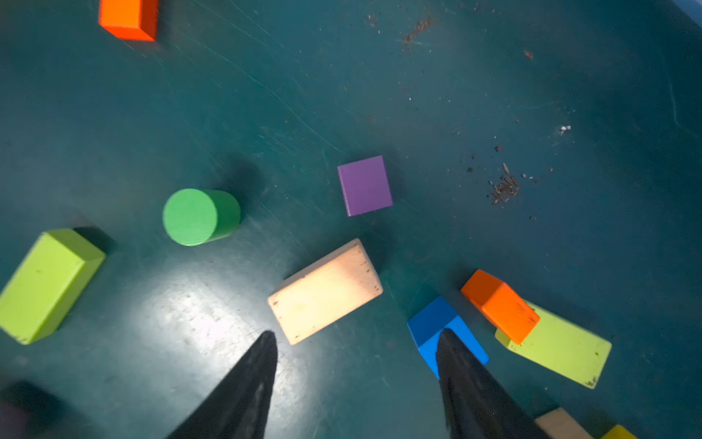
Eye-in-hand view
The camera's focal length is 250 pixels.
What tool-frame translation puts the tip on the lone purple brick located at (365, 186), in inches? 0.3 inches right, 1.3 inches up, 3.1 inches forward.
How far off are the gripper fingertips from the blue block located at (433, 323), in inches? About 3.0 inches.
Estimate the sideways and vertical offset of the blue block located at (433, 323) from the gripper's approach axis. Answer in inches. 2.0 inches right, 1.4 inches down.
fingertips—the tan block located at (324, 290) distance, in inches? About 1.7 inches.
